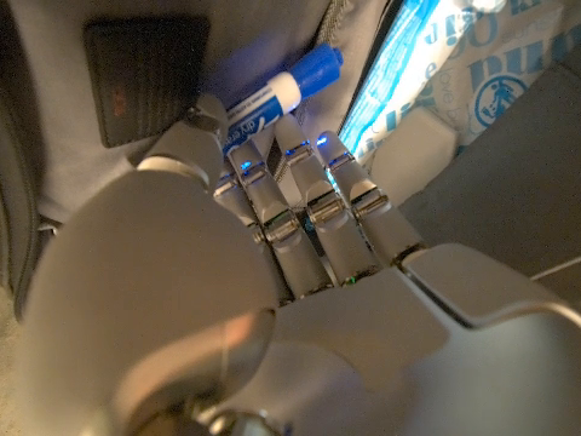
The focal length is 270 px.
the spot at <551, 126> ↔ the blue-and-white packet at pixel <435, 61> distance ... 3 inches
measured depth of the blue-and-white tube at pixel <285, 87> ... 5 inches
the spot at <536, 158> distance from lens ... 5 inches
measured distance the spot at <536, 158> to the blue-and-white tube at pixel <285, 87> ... 5 inches
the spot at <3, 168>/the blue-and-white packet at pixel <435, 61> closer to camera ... the spot at <3, 168>
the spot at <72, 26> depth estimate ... 3 inches
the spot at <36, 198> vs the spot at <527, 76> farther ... the spot at <527, 76>
